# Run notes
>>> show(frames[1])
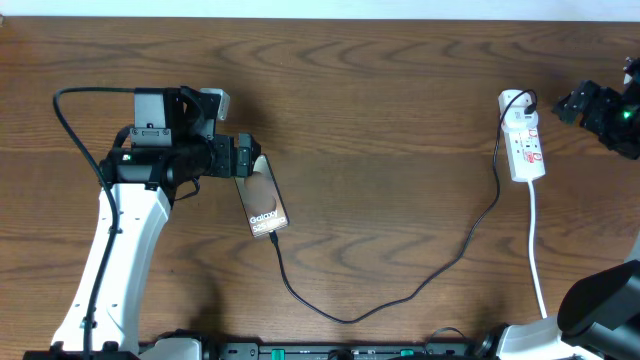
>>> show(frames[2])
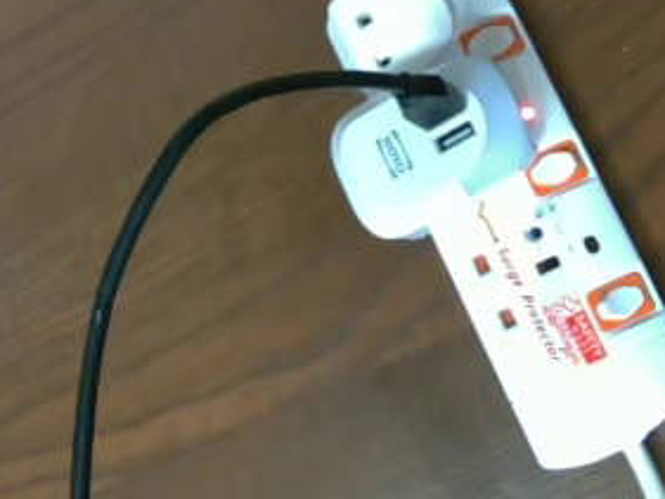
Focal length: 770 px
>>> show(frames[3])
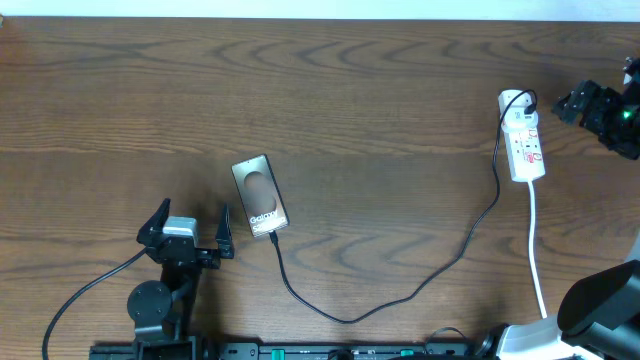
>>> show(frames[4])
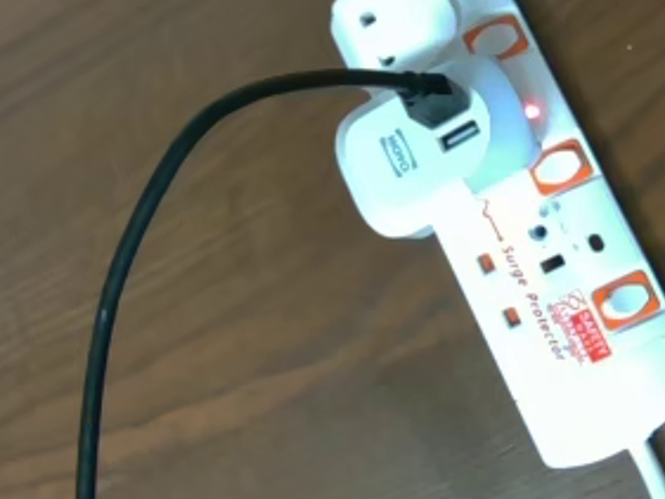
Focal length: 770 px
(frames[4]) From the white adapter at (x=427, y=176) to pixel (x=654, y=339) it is 10.0 cm.
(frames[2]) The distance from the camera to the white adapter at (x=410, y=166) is 26.3 cm.
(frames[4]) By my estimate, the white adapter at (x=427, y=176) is 26.2 cm from the camera.
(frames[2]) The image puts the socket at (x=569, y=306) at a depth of 27.2 cm.
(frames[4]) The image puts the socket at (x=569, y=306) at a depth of 27.2 cm.
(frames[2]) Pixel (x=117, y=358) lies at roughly 38.3 cm from the camera.
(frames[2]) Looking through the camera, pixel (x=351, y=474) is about 33.2 cm away.
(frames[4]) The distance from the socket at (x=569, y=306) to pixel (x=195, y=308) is 17.7 cm.
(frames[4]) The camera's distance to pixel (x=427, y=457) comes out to 31.8 cm.
